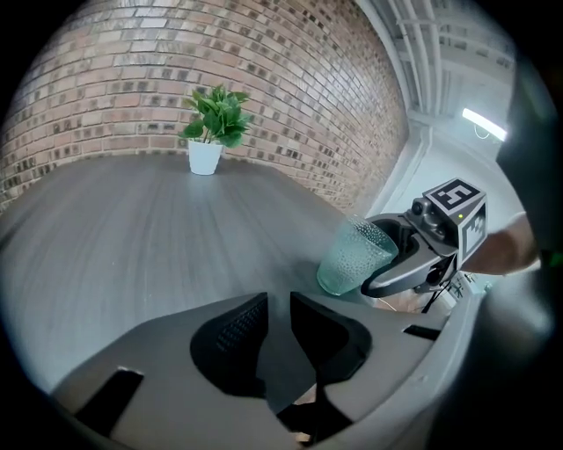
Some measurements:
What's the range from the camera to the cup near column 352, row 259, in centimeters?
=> 13.4 cm.
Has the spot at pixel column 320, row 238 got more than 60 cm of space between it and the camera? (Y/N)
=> N.
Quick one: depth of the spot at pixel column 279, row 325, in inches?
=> 4.5 in.
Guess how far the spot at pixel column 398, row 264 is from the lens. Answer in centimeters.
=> 10.4 cm.
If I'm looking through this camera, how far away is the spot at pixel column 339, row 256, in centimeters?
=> 14.9 cm.
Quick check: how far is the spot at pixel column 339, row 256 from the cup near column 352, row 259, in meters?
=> 0.017 m.
